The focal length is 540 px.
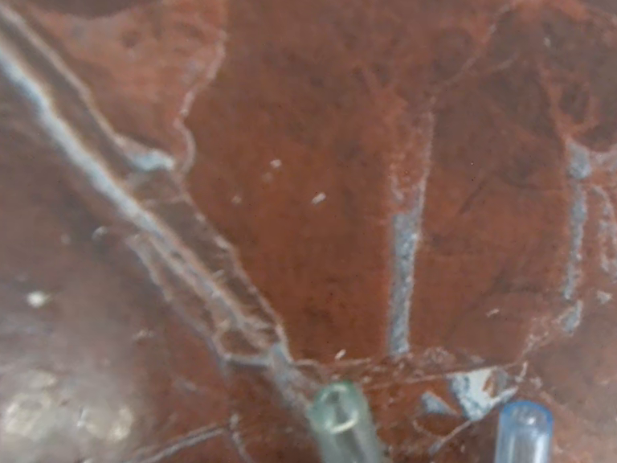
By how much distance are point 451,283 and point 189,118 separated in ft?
0.142

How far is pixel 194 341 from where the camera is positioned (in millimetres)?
86

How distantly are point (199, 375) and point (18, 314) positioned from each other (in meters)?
0.023

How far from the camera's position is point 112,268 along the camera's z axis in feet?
0.274

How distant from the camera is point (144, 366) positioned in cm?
8.7

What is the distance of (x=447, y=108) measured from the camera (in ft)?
0.260

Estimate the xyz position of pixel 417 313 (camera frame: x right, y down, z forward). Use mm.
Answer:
(18, 13, 87)

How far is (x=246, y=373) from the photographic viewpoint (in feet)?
0.289

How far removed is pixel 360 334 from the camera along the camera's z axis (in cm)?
8.7

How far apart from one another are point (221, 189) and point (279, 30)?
0.84 inches

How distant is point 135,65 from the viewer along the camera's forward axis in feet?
0.254

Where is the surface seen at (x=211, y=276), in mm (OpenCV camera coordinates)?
(-12, 6, 84)

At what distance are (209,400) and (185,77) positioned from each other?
4.3cm

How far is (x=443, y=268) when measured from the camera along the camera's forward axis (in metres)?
0.085

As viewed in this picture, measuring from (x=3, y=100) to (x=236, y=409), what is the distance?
4.7 cm

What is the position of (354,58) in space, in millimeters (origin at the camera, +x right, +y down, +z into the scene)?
(7, -22, 77)

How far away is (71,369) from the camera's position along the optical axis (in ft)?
0.285

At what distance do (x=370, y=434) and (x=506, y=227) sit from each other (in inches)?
1.55
